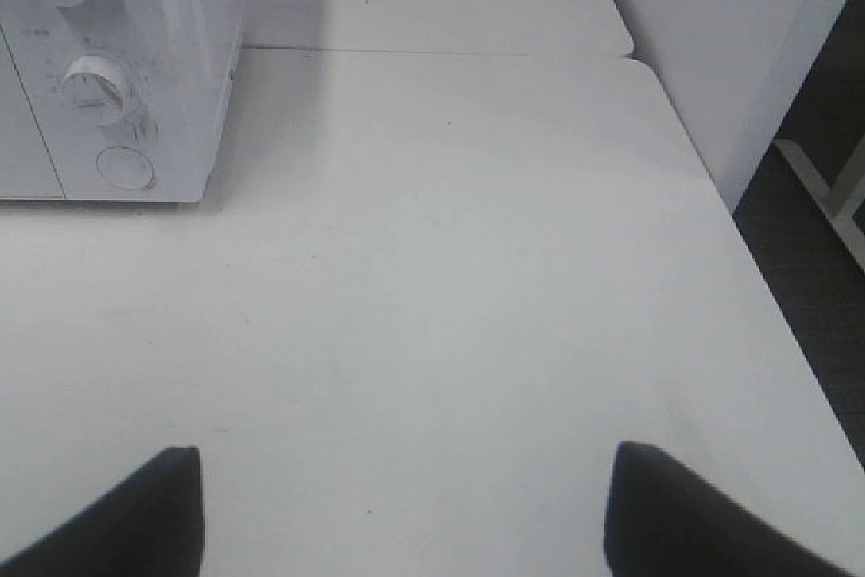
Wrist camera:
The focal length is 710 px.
quick one: wrist camera frame, up or down for the fingers to point at the microwave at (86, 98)
Up.
How far sideways must you move the gripper to be aligned with the round button at (125, 166)? Report lengths in inches.
7.1 inches to the left.
If the gripper moves 30 inches in the direction it points, is it still short of the microwave, or not? Return a boolean.
False
